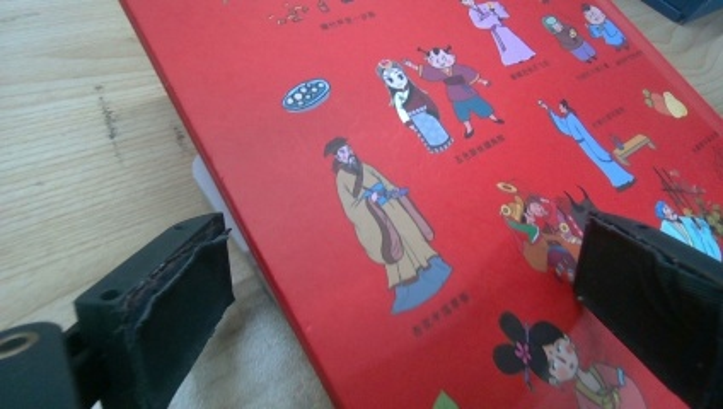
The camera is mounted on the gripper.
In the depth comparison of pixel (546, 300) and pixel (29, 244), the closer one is pixel (546, 300).
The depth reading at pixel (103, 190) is 12.3 cm.
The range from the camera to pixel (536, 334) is 8.4 cm.
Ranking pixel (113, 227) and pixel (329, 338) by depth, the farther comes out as pixel (113, 227).
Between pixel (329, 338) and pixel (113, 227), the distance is 8.6 cm.
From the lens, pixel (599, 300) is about 8.3 cm away.
